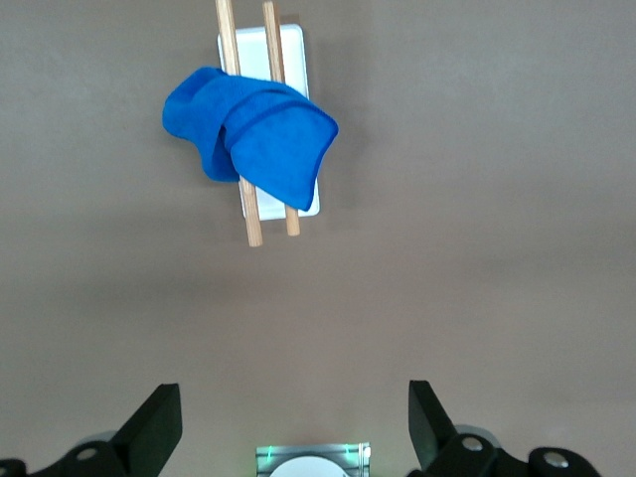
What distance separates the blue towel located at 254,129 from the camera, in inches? Approximately 14.7 in
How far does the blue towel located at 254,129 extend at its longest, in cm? Approximately 17.5 cm
